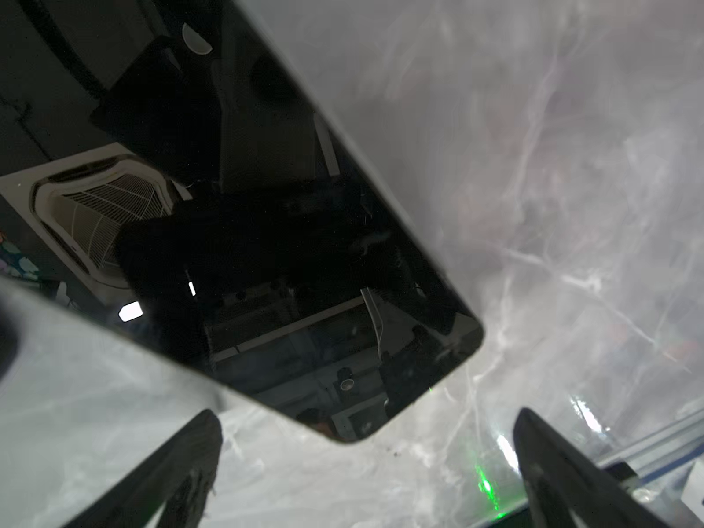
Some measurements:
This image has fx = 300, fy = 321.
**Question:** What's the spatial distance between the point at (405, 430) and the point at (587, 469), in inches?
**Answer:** 3.1 inches

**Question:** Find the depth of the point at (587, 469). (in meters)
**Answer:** 0.068 meters

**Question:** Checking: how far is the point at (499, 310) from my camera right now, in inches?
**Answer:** 4.5 inches

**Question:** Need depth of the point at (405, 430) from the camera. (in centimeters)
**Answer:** 13.6 centimeters

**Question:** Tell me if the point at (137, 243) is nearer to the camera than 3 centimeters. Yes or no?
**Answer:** no

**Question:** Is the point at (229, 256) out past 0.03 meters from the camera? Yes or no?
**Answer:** yes

